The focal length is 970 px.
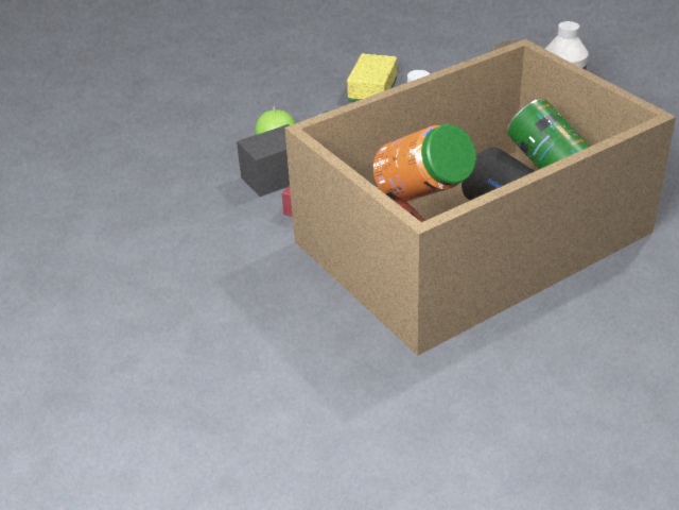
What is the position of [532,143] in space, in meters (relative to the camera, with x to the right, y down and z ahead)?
(0.240, -0.138, 1.212)

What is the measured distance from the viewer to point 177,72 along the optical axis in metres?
1.637

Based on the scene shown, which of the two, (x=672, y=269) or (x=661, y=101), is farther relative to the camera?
(x=661, y=101)

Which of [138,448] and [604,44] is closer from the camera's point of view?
[138,448]

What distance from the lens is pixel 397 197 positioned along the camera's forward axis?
1.121 meters

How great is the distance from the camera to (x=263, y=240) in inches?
49.73

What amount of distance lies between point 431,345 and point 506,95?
0.417 metres

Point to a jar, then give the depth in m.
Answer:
(424, 163), 1.044 m

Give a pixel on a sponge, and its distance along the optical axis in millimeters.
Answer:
(371, 77), 1518 millimeters

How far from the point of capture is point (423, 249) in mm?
996

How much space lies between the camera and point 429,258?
100.9 cm

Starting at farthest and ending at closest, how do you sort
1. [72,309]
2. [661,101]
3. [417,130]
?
[661,101] → [417,130] → [72,309]

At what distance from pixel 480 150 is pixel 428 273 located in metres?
0.385

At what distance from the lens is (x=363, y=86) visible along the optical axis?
1.513 m

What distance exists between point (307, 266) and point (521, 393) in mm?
326

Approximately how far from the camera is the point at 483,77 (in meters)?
1.282

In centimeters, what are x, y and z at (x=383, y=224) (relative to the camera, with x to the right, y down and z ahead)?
(4.7, -3.2, 103.6)

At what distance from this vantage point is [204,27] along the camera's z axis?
5.816ft

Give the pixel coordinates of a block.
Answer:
(264, 160)

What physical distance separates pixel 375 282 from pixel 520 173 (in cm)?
25.4
